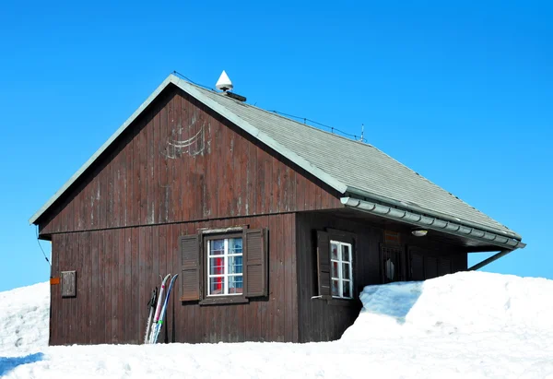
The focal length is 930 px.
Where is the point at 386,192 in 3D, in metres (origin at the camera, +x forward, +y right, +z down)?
(19.94, 2.37, 0.06)

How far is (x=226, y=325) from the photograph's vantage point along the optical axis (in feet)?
61.7

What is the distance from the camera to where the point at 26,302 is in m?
30.1

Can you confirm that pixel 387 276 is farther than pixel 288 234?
Yes

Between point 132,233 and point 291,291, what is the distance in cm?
445

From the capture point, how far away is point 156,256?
20.1m

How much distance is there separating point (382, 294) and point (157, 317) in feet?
15.6

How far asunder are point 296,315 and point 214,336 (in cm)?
203

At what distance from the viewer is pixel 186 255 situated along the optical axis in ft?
64.1

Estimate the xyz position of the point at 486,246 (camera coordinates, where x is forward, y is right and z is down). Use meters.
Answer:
(26.23, 5.94, 1.62)

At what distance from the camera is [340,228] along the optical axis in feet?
64.9

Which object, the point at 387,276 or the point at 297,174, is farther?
the point at 387,276

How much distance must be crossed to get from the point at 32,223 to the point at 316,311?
7.50 metres

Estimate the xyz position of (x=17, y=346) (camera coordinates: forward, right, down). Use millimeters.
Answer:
(26859, -7496, 4543)

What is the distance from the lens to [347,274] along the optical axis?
65.7 ft

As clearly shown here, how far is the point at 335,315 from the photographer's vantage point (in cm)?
1920

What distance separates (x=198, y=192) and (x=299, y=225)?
255cm

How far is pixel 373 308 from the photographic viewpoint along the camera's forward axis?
19.3 meters

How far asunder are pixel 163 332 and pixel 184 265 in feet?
5.02

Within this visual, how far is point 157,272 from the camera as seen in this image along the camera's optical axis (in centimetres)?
2009
